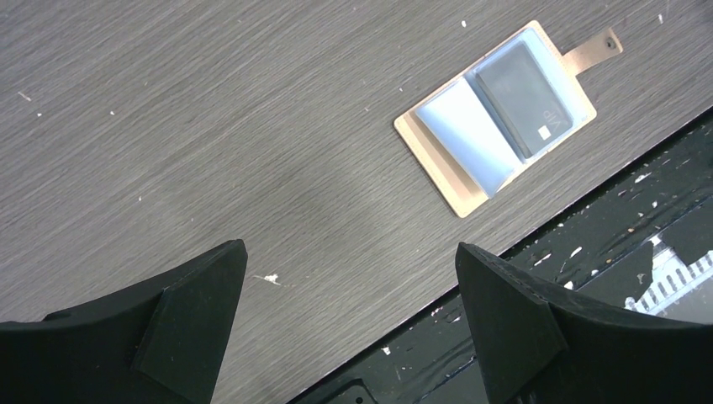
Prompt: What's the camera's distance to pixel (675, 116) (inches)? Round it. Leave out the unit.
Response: 13

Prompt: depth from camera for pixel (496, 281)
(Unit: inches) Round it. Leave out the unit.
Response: 4

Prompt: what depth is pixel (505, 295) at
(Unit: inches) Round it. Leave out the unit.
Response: 4

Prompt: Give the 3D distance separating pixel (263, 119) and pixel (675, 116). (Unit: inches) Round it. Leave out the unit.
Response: 15

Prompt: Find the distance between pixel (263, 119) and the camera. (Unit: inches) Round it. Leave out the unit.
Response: 12

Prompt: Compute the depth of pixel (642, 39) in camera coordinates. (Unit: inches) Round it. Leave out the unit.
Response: 13

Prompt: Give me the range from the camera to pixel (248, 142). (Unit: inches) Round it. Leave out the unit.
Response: 12

